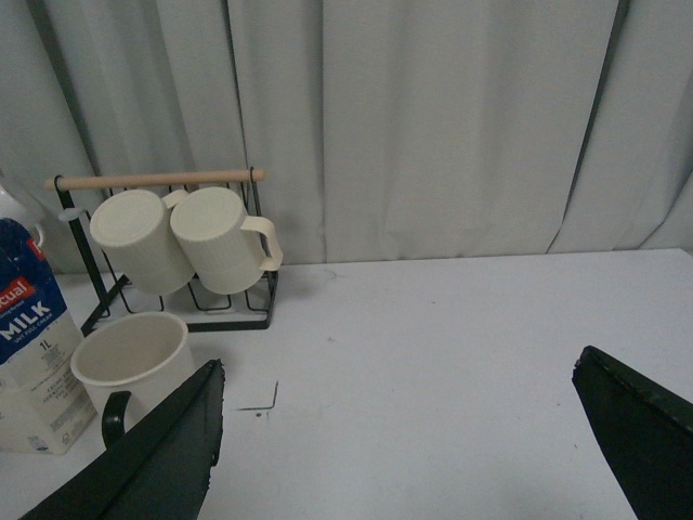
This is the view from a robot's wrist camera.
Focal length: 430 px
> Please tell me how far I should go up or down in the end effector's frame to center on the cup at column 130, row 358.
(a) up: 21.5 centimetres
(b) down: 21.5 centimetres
b
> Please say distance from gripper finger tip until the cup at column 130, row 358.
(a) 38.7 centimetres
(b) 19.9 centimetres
a
